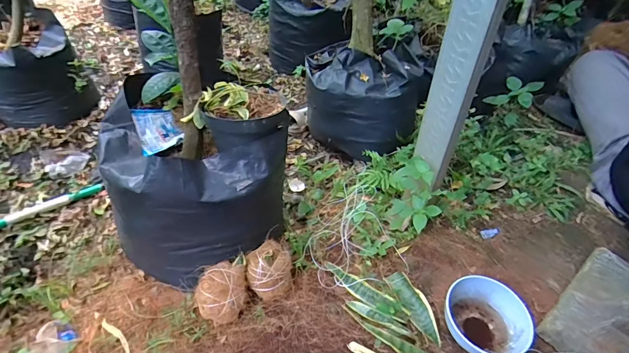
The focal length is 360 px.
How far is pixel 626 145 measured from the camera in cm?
100.7

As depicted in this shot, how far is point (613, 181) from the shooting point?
988 millimetres

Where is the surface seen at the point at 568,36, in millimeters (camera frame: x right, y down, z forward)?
(1119, -615, 1599)

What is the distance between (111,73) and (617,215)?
1695 millimetres

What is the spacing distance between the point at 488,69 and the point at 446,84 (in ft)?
2.72

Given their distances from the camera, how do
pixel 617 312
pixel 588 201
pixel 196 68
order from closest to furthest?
pixel 196 68 → pixel 617 312 → pixel 588 201

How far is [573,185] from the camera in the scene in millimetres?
1042

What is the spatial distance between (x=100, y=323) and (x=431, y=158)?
2.361ft

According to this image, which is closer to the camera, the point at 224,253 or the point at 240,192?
the point at 240,192

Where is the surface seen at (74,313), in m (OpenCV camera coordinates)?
(-0.445, 0.254, 0.674)

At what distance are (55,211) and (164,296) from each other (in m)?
0.38

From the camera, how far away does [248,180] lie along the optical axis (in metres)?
0.62

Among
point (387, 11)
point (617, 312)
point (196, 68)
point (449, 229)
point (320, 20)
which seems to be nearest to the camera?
point (196, 68)

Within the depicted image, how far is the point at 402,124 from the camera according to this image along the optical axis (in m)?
1.00

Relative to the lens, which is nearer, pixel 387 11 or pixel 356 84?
pixel 356 84

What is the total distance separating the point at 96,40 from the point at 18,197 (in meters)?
0.93

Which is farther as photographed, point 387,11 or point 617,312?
point 387,11

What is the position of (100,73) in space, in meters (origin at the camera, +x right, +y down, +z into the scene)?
(-0.790, -0.382, 1.344)

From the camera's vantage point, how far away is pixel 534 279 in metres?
0.80

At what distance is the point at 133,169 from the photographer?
0.62m

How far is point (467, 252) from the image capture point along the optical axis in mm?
845

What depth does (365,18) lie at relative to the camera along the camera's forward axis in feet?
3.18

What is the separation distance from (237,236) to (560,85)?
1.55 metres
